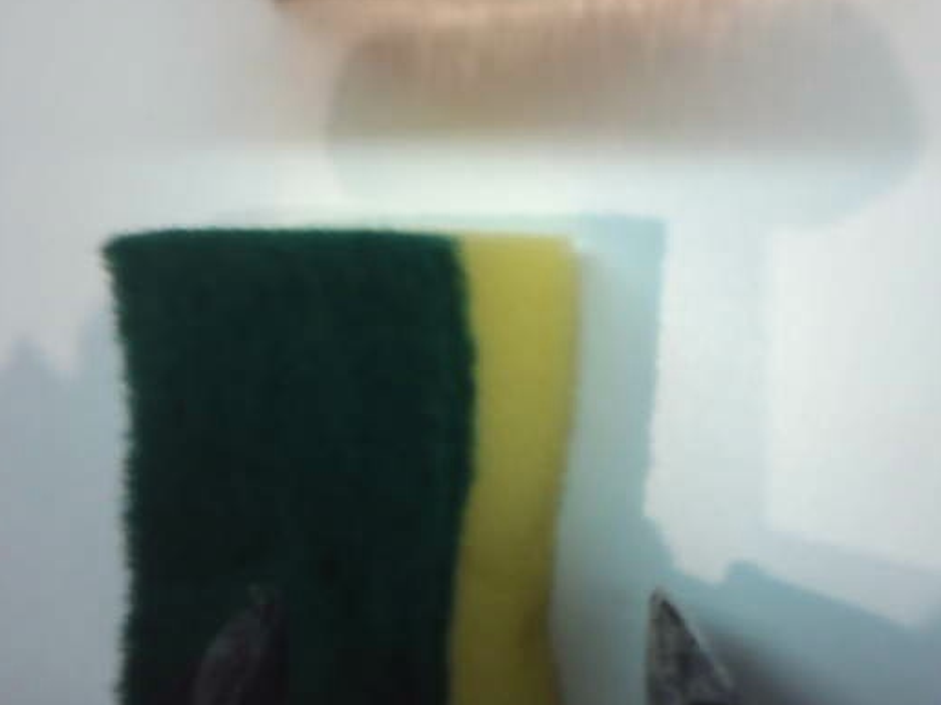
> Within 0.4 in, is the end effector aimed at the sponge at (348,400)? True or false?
false
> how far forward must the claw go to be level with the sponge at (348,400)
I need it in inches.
1
